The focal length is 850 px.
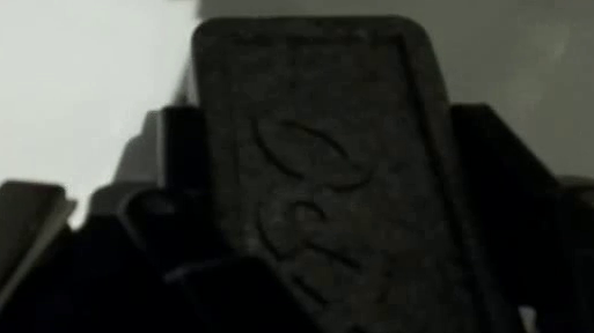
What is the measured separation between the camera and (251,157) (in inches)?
6.20

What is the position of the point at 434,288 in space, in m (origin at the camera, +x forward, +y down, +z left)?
(0.148, 0.020, -0.022)

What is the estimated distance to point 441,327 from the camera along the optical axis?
0.471ft

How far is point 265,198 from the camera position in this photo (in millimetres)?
153

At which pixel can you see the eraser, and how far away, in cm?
(339,200), 15.6 cm

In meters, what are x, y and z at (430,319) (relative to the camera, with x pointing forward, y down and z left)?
(0.144, 0.024, -0.021)

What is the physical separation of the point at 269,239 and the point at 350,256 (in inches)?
0.55

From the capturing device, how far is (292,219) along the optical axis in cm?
15.2

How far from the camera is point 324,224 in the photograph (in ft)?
0.50

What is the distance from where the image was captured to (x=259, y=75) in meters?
0.17

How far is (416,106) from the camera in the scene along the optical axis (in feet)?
0.56

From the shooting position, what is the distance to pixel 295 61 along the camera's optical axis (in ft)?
0.56
